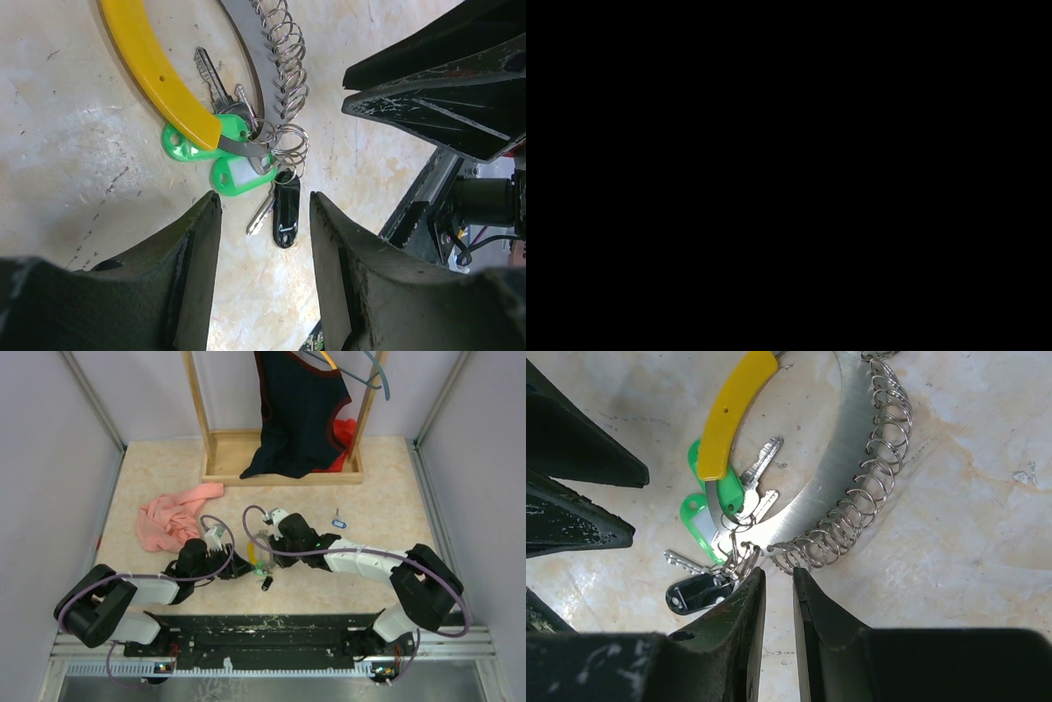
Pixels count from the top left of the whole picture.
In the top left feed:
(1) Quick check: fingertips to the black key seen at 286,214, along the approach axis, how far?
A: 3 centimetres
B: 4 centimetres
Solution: A
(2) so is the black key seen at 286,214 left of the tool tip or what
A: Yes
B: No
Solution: B
